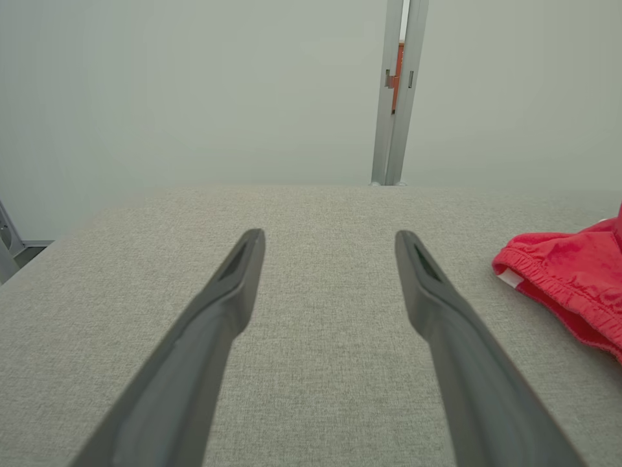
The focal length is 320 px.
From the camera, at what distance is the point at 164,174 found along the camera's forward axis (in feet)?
2.597

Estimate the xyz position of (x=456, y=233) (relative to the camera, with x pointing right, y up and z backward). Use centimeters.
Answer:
(16.2, 0.1, -34.8)

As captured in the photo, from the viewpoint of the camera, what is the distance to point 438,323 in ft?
0.244

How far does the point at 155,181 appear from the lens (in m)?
0.798

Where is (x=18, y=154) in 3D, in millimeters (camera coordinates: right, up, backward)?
(-718, 193, -758)

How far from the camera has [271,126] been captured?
0.728m

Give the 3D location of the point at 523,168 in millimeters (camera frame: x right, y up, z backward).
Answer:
(541, 164, -777)

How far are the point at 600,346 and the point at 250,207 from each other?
1.182ft

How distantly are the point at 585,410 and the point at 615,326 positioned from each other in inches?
2.30

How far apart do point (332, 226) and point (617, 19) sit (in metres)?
0.799

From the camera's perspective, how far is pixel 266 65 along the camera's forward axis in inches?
25.94

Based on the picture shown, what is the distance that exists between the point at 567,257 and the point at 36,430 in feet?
1.333

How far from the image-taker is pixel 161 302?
0.893 ft

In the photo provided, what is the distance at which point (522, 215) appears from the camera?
1.263ft

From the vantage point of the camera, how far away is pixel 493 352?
0.207 feet

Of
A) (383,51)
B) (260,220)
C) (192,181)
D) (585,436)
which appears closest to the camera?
(585,436)

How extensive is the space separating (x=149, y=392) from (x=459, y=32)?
2.597 ft

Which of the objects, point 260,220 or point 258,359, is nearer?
point 258,359

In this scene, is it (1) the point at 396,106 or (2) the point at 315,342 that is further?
(1) the point at 396,106

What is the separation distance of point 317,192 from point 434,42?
45.9 centimetres

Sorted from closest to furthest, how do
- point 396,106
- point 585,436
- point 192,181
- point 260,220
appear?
point 585,436 → point 260,220 → point 396,106 → point 192,181

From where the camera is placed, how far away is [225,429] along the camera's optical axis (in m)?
0.190

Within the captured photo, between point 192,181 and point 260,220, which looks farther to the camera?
point 192,181
